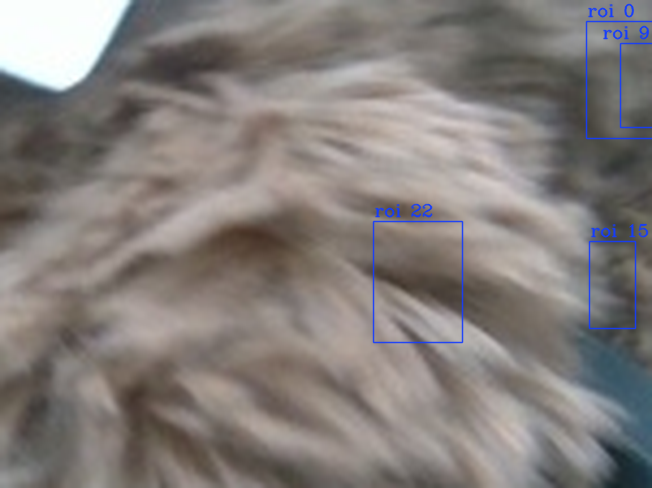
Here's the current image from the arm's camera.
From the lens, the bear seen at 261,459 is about 7cm away.
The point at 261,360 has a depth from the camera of 7cm.
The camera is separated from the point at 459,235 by 8cm.
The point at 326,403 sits 7cm from the camera.
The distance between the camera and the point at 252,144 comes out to 8cm.
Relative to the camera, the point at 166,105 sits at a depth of 8cm.
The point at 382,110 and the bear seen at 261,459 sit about 3cm from each other.
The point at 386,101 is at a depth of 8cm.
